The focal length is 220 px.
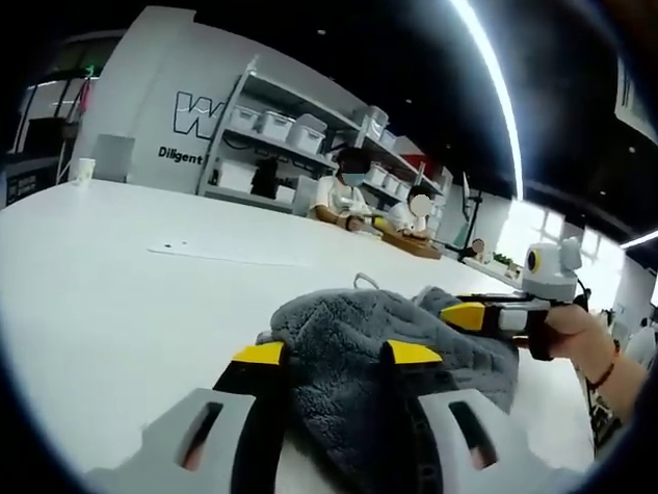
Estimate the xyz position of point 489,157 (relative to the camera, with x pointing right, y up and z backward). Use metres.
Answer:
(3.112, 1.744, -3.191)

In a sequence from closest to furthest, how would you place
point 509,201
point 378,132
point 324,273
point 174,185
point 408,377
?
point 408,377 < point 324,273 < point 174,185 < point 378,132 < point 509,201

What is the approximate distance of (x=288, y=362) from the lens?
0.099 m

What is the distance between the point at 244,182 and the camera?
2047 mm

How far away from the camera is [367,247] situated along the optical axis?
835 mm

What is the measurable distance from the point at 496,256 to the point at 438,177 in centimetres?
231.2

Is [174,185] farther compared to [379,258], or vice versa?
[174,185]

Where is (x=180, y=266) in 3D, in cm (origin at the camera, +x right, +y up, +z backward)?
(-18.4, -2.4, -22.7)

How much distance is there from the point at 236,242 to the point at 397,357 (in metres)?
0.366

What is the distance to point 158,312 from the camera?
14.1 cm

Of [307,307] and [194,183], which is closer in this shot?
[307,307]

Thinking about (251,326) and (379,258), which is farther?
(379,258)

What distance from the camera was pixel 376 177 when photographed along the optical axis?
286.9 cm

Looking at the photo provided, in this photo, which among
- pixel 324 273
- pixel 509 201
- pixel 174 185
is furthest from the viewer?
pixel 509 201

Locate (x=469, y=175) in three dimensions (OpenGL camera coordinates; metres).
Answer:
(3.468, 1.778, -4.444)

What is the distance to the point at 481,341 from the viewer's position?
6.19 inches

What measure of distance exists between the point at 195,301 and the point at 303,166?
2.853m

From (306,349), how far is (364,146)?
318.1 cm

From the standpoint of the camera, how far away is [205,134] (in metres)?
1.909

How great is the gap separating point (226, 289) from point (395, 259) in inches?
25.49

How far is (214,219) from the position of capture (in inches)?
19.41

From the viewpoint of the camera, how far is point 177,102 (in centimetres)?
152.9

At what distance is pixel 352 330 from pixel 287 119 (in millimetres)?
2112
